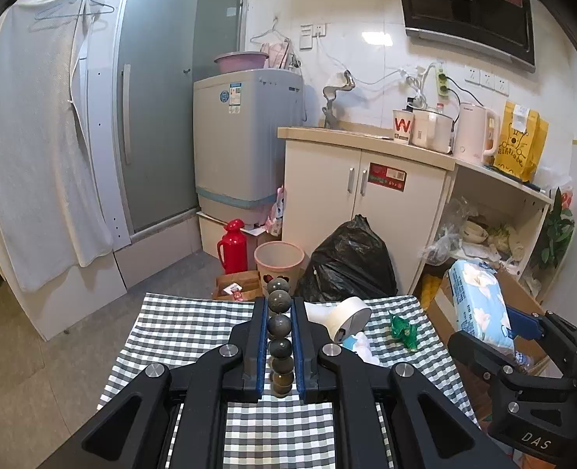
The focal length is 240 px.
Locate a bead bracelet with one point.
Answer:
[280, 325]

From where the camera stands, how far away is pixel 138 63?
77.7cm

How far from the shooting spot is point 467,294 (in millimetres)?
128

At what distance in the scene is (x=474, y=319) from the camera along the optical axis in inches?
4.42

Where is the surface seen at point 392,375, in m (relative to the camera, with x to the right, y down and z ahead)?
(0.035, 0.046, 0.064)

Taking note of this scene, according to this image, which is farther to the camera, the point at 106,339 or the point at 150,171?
the point at 150,171

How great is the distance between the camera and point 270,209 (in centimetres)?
123.3

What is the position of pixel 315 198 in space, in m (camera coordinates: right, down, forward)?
(0.119, -0.157, 1.047)

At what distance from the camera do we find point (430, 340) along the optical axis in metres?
0.354

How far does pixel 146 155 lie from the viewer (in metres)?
1.034

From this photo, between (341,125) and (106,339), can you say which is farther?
(341,125)

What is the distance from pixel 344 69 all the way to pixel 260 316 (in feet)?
4.652

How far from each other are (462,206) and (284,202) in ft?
2.705

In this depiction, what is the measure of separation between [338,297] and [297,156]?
2.010 ft

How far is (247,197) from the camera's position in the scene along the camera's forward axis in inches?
44.35

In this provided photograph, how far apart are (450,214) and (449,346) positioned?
0.962 m

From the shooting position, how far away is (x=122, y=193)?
981 mm

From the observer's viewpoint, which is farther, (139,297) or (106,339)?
(139,297)
